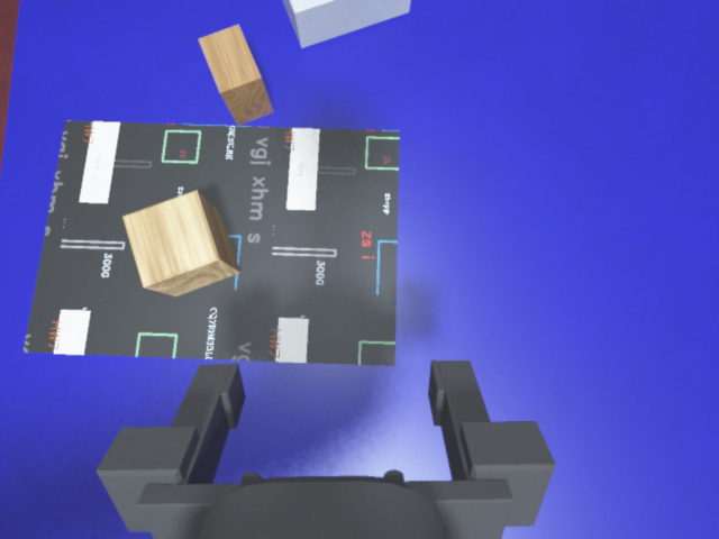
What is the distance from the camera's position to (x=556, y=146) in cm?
26.9

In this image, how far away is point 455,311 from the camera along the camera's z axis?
0.249 metres

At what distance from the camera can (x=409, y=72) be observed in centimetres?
27.9

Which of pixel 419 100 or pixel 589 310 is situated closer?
pixel 589 310

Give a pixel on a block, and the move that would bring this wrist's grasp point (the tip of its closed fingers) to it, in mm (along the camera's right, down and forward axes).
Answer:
(236, 74), offset (-63, -153, 87)

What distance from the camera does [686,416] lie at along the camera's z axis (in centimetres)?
23.8

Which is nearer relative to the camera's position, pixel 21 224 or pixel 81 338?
pixel 81 338

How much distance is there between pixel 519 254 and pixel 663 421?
0.407 ft

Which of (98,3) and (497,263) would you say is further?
(98,3)

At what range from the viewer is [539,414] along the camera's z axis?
0.238 meters

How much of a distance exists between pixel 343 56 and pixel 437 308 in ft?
0.594

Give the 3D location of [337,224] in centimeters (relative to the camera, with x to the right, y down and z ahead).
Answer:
(-1.3, -2.7, 25.0)

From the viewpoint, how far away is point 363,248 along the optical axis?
0.810 feet

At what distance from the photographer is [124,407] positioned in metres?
0.240

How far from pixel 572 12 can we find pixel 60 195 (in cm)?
35.9

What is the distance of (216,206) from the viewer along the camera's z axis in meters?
0.252

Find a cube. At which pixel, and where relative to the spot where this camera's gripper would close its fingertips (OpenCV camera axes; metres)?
(181, 245), offset (-0.080, -0.052, 0.054)

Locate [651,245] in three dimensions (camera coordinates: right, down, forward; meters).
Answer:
(0.181, -0.015, 0.257)

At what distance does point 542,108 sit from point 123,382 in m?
0.314

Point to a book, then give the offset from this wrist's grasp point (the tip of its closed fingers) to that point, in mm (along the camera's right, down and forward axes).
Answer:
(278, 226), offset (-40, -66, 97)
